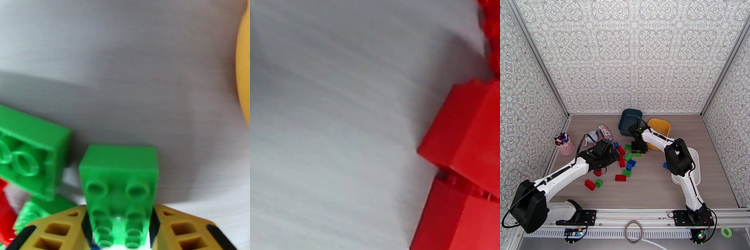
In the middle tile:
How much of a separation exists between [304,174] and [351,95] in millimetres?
40

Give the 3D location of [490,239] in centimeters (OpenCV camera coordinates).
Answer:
(5.2, 5.0, 16.9)

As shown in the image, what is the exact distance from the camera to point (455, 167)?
158 mm

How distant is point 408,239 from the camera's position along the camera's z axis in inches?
7.53

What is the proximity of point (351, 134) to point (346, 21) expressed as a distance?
0.162 ft

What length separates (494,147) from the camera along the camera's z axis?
16.5 cm

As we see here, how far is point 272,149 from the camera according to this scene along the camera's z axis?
164 millimetres

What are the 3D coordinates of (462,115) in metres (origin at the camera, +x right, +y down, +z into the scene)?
(0.037, -0.004, 0.169)

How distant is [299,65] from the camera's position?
165 millimetres

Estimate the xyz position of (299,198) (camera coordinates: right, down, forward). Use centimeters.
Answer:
(-3.3, 3.2, 17.0)

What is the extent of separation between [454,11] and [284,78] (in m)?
0.088

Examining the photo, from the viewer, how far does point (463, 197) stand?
16.4 centimetres

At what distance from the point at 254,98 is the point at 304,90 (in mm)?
21

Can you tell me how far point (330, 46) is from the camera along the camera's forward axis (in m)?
0.169

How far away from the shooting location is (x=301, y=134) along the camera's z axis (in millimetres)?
168

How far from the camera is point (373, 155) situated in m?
0.181

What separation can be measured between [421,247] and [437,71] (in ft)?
0.272

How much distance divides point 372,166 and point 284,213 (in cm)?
4.5
